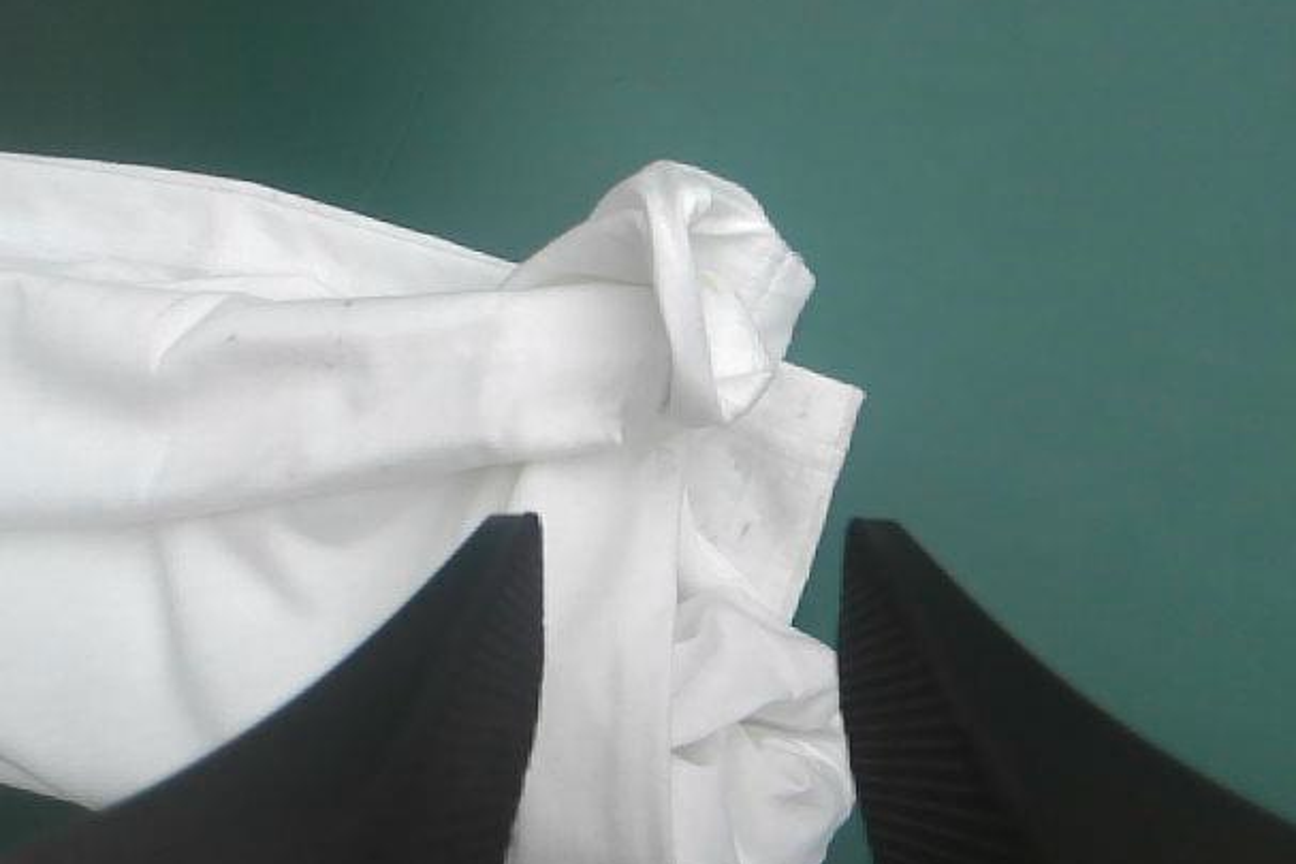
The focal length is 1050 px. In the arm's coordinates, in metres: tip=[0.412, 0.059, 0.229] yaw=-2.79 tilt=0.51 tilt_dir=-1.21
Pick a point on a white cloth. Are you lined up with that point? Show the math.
White cloth: at (272, 395)
Going straight down, the gripper lands at: (683, 529)
Error right in the image ≈ -0.098 m
Error up in the image ≈ 0.029 m
Image right, in the arm's axes = (cos(yaw), sin(yaw)) = (cos(-2.79), sin(-2.79)) = (-0.939, -0.344)
Image up, in the arm's axes = (-sin(yaw), cos(yaw)) = (0.344, -0.939)
Move = error right × image right + error up × image up = -0.098 × (-0.939, -0.344) + 0.029 × (0.344, -0.939) = (0.102, 0.006) m
New position = tip + move = (0.412, 0.059) + (0.102, 0.006) = (0.514, 0.065) m
Distance to move = √(0.102² + 0.006²) = 0.102 m
Lined up (within 0.02 m)? 0.102 ≥ 0.02, so no
